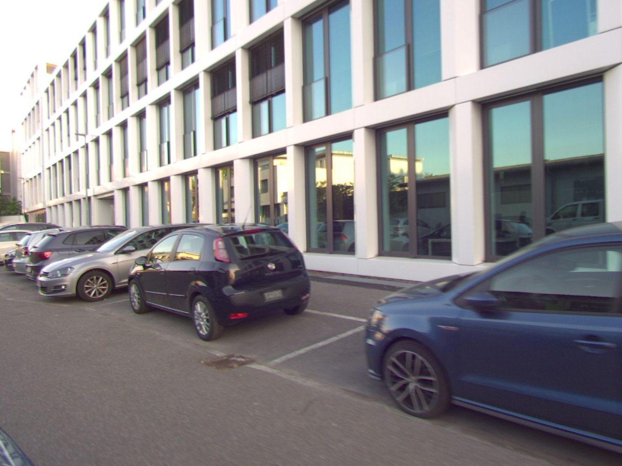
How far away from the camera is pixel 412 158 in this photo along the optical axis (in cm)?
907

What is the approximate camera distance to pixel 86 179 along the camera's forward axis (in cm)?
3107

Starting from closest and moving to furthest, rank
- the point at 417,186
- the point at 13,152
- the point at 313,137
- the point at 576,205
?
1. the point at 417,186
2. the point at 313,137
3. the point at 576,205
4. the point at 13,152

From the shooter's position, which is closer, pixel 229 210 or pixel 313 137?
pixel 313 137

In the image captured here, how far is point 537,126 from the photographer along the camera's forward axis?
700cm

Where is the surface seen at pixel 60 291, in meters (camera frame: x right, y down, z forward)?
(-4.96, 1.12, 9.11)

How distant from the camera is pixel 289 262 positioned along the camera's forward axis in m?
6.19

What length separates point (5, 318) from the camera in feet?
26.3

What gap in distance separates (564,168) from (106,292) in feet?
68.7

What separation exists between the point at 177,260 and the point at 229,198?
28.9 ft

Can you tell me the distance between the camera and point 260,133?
1421cm

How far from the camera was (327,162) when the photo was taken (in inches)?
443

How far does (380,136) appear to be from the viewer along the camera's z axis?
9860 mm

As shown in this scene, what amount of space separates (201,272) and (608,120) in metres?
6.11

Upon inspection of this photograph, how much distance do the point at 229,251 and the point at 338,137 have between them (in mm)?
5708

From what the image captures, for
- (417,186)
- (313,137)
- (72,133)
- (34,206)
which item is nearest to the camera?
(417,186)

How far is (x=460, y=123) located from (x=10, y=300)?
10.2 m

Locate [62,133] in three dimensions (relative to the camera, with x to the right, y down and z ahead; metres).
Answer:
(-20.28, -7.97, 37.26)

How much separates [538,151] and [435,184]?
72.0ft

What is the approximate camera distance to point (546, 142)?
6866 mm

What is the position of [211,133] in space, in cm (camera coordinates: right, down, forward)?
(-358, -354, 1615)

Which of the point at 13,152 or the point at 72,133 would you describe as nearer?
the point at 72,133

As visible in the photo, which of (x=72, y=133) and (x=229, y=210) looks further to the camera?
(x=72, y=133)
